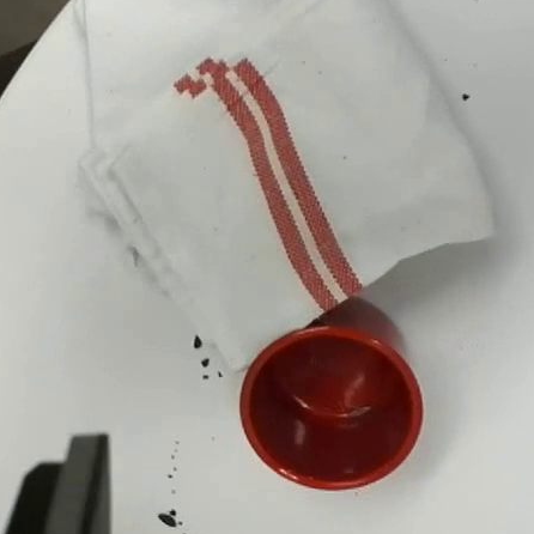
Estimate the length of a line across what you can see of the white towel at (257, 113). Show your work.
Physical span ≈ 17.5 cm
Edge pixels: (100, 198), (405, 33)
Span in pixels = √((405 - 100)² + (198 - 33)²) = 347 px
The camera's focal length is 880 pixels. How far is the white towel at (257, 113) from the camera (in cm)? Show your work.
Depth = focal length · physical span / span in pixels = 880 · 17.5 / 347 = 44.4 cm
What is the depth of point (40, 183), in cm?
53.8
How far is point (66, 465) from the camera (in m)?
0.146
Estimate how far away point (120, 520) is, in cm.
60.4
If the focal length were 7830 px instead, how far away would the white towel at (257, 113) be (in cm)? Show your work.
Depth = focal length · physical span / span in pixels = 7830 · 17.5 / 347 = 394.9 cm
